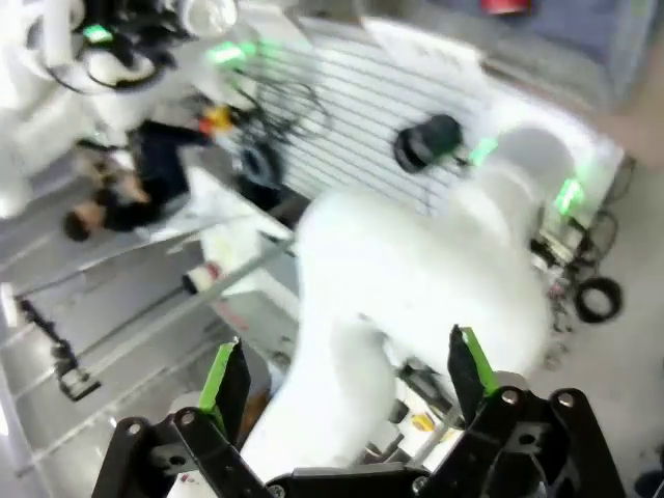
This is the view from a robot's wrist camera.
Is it more than 400 millimetres from the camera to the spot at pixel <443, 447>? -> yes
Is it more than 2000 millimetres from the camera to the spot at pixel <316, 195>? -> no
Is it more than 2000 millimetres from the camera to the spot at pixel <183, 364>? -> yes
Is it more than 720 millimetres from the camera to the spot at pixel <409, 223>? -> no
Is it more than 3000 millimetres from the camera to the spot at pixel <625, 416>? -> no
Is it more than 700 millimetres from the camera to the spot at pixel <553, 68>? -> no
What's the distance from my viewpoint to the spot at pixel <141, 306>? -> 2927 millimetres
What is the direct line distance between the spot at pixel <625, 416> and the spot at pixel <183, 364>? -> 2840 millimetres
